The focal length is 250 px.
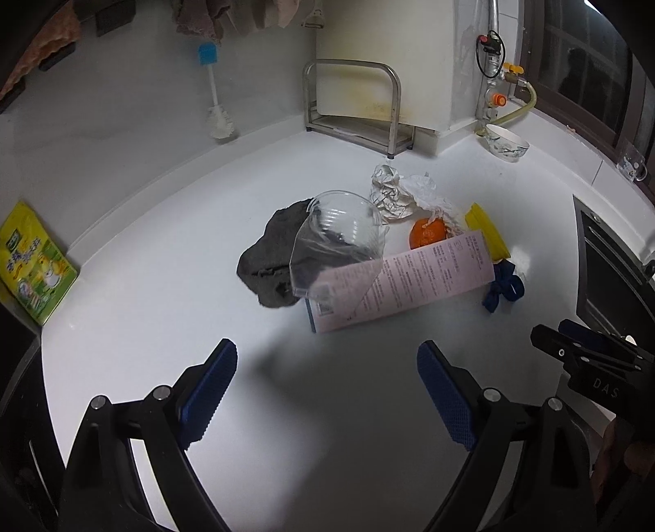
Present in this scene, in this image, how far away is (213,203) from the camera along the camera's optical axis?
331mm

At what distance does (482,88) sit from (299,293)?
26.76 inches

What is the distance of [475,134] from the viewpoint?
52.0 cm

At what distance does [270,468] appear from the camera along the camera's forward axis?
139 mm

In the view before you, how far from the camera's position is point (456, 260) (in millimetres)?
220

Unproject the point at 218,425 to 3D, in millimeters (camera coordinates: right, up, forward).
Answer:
(-85, -118, 158)

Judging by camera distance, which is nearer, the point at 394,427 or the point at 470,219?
the point at 394,427

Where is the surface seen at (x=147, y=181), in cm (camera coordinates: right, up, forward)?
(-29.6, 15.3, 31.3)

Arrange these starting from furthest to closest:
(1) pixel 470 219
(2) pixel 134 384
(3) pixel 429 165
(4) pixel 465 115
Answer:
(4) pixel 465 115, (3) pixel 429 165, (1) pixel 470 219, (2) pixel 134 384

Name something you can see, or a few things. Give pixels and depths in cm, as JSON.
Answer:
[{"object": "white counter", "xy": [172, 286], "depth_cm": 24.1}, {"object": "dark grey cloth", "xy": [266, 257], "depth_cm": 23.0}]

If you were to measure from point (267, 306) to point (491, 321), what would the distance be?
0.706 ft

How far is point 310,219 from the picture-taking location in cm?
20.0

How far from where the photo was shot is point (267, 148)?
0.437 metres

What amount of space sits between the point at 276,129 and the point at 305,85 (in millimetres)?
113

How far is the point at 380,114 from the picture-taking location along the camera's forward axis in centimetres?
35.3

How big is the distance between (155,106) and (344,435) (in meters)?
0.471

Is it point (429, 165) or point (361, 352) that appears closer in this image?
point (361, 352)

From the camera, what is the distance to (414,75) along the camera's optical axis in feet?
0.894
